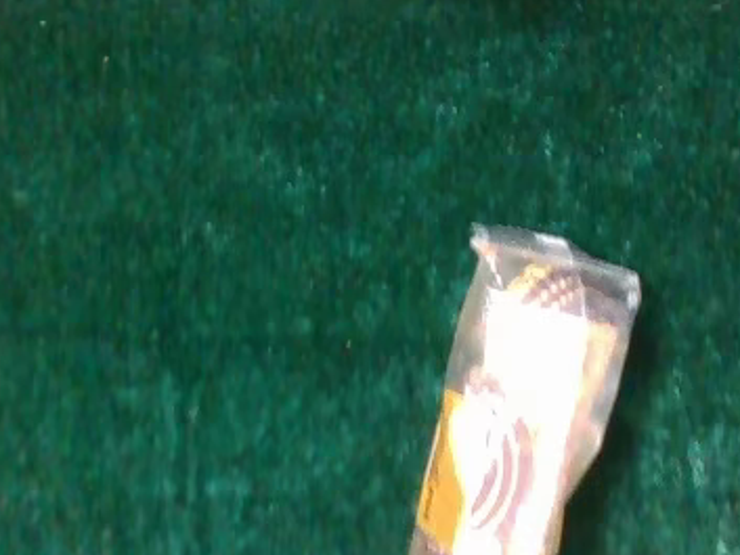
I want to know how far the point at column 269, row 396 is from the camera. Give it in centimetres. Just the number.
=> 38.5
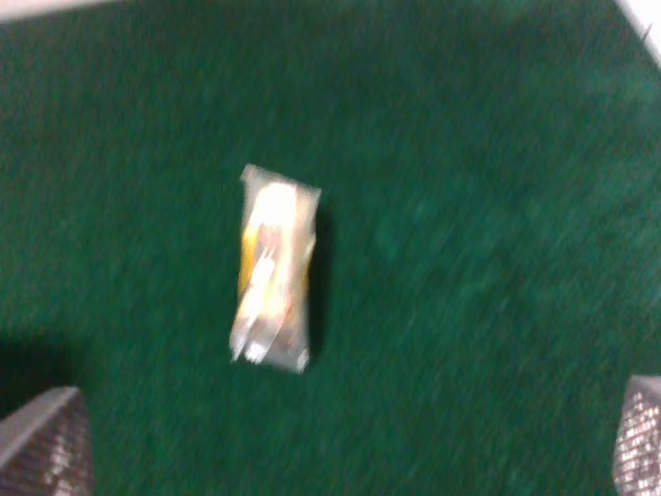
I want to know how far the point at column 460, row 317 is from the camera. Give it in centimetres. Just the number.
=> 44.9
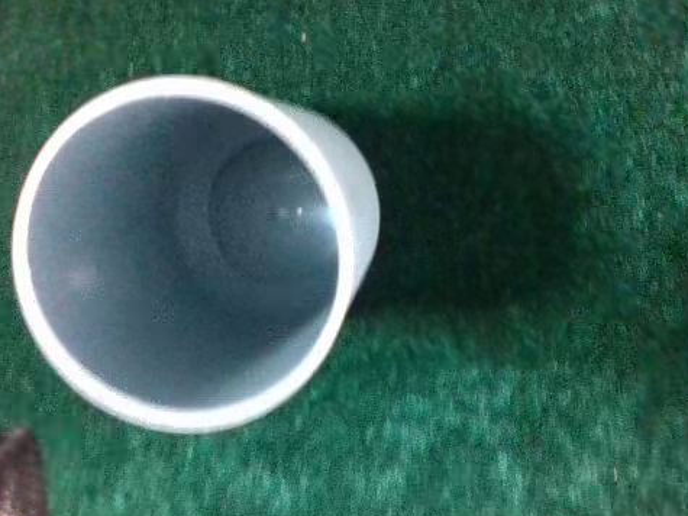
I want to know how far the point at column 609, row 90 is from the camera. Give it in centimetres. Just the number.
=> 27.3
